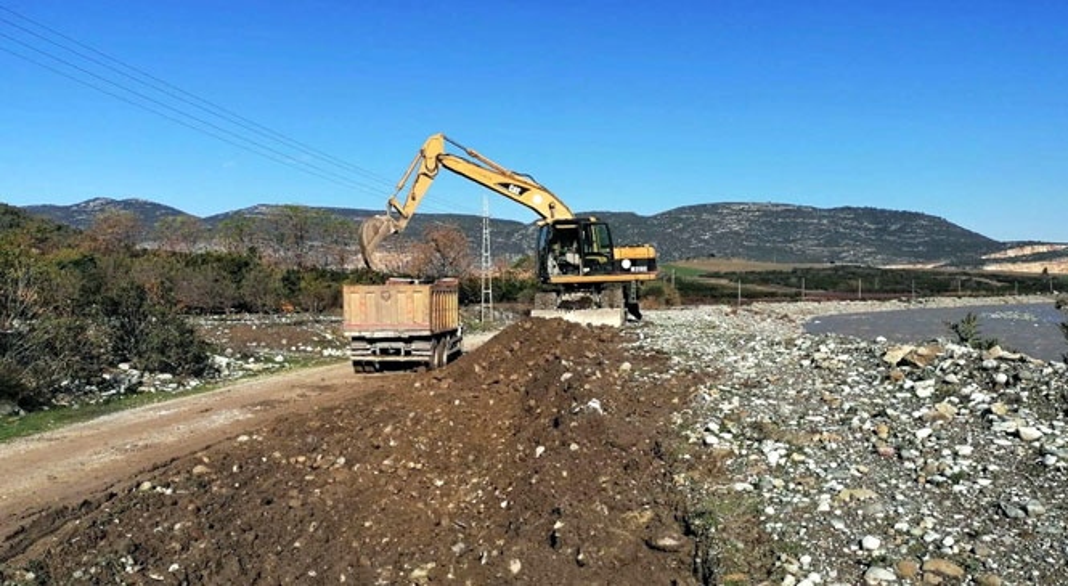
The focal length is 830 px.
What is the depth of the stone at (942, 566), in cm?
552.9
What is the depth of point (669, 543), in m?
6.64
